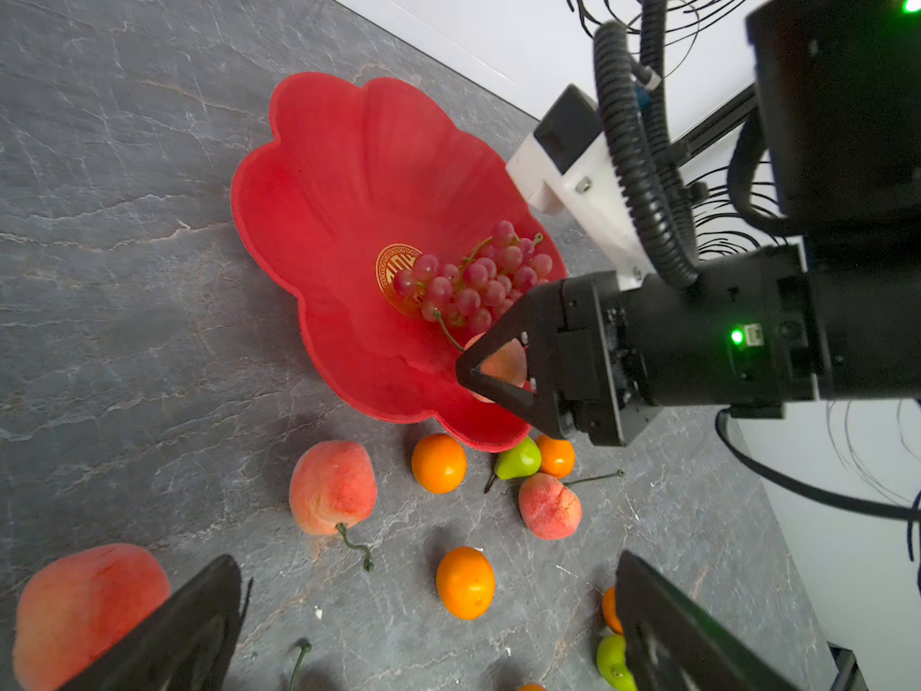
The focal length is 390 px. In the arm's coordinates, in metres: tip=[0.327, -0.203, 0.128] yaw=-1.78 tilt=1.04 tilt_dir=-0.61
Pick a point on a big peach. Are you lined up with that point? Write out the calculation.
Big peach: pixel (331, 493)
Where the gripper would land, going straight down: (282, 565)
Gap right in the image ≈ 0.007 m
Gap up in the image ≈ 0.027 m
Image right, in the arm's axes = (cos(yaw), sin(yaw)) = (cos(-1.78), sin(-1.78)) = (-0.208, -0.978)
Image up, in the arm's axes = (-sin(yaw), cos(yaw)) = (0.978, -0.208)
Move = gap right × image right + gap up × image up = 0.007 × (-0.208, -0.978) + 0.027 × (0.978, -0.208) = (0.025, -0.012) m
Goal = tip + move = (0.327, -0.203) + (0.025, -0.012) = (0.352, -0.215) m
Distance to move = √(0.025² + (-0.012)²) = 0.028 m
Lined up (within 0.02 m)? 0.028 ≥ 0.02, so no
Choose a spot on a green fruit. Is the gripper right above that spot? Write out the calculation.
Green fruit: pixel (520, 462)
Where the gripper would land, going straight down: (282, 565)
Gap right in the image ≈ 0.142 m
Gap up in the image ≈ 0.056 m
Image right, in the arm's axes = (cos(yaw), sin(yaw)) = (cos(-1.78), sin(-1.78)) = (-0.208, -0.978)
Image up, in the arm's axes = (-sin(yaw), cos(yaw)) = (0.978, -0.208)
Move = gap right × image right + gap up × image up = 0.142 × (-0.208, -0.978) + 0.056 × (0.978, -0.208) = (0.025, -0.151) m
Goal = tip + move = (0.327, -0.203) + (0.025, -0.151) = (0.352, -0.354) m
Distance to move = √(0.025² + (-0.151)²) = 0.153 m
Lined up (within 0.02 m)? 0.153 ≥ 0.02, so no
